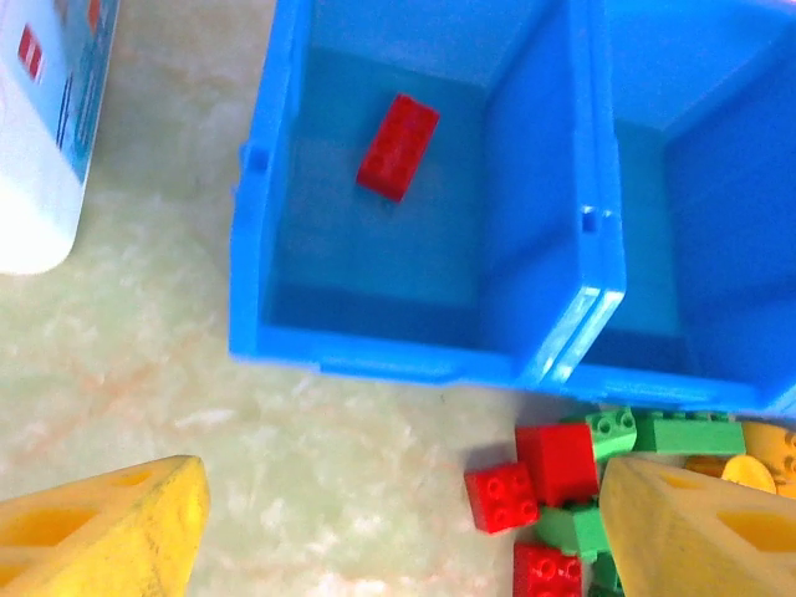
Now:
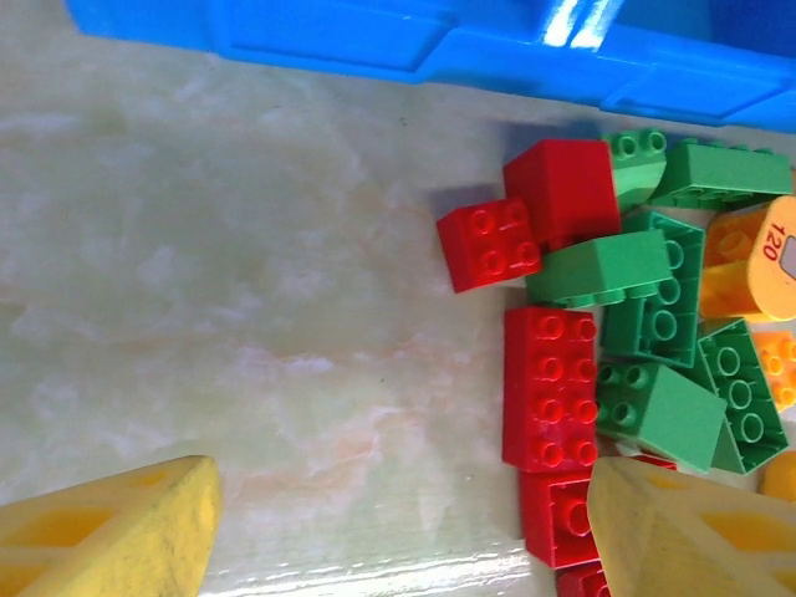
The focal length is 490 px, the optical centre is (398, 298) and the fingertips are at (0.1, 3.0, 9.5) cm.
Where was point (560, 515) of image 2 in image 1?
out of view
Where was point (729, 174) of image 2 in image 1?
[688, 441]
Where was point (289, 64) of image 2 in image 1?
[360, 376]
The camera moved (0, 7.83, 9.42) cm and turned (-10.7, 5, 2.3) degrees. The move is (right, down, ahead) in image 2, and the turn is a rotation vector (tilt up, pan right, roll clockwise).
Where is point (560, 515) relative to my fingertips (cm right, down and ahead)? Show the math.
In image 1: out of view, so can't triangulate
Estimated depth: about 18.8 cm
Right of the camera = (x - centre x) * depth / focal length = (560 - 398) * 18.8 / 490 = 6.2 cm
Down from the camera = (y - centre y) * depth / focal length = (515 - 298) * 18.8 / 490 = 8.3 cm
Offset = (right, down, depth) - fingertips = (6.2, 8.3, 18.8) - (0.1, 3.0, 9.5) = (6.1, 5.3, 9.3) cm
Between the fingers? no
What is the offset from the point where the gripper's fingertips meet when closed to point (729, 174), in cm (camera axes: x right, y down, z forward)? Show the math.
In image 1: (688, 441)
Lens distortion: small
Corrected for the turn = (688, 441) rotated by (10.7, -5, -2.3) degrees = (628, 332)
Parallax in y = 332 - 174 = 158 px
Pixels from centre = 332 - 298 = 34 px
Depth = (focal length * move down - pixels from centre * move ahead) / parallax = (490 * 7.83 - 34 * 9.42) / 158 = (3836.7 - 320.28) / 158 = 3516.42 / 158 = 22.3 cm
Right of the camera: about 15.3 cm
Down from the camera: about -5.7 cm
Offset = (right, down, depth) - fingertips = (15.3, -5.7, 22.3) - (0.1, 3.0, 9.5) = (15.2, -8.7, 12.8) cm
Between the fingers? no
